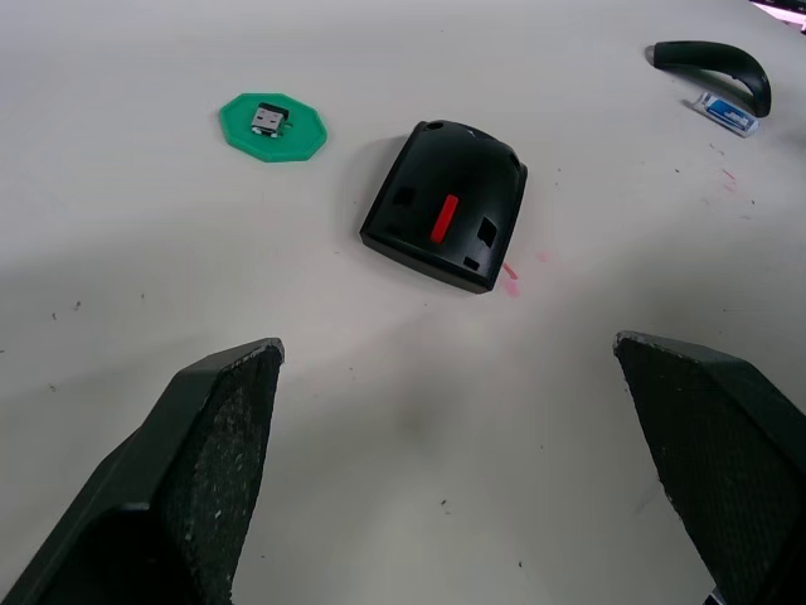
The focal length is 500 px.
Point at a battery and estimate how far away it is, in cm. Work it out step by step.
Position in the image: (714, 107)
Edges: (699, 98), (755, 130)
Apparent span = sqrt((755 - 699)^2 + (130 - 98)^2) = 64 px
True span ≈ 4.2 cm
Distance from the camera = focal length * true span / apparent span = 500 * 4.2 / 64 = 32.8 cm
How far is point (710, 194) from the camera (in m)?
0.284
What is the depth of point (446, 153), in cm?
20.1
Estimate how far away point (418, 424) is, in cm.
15.3
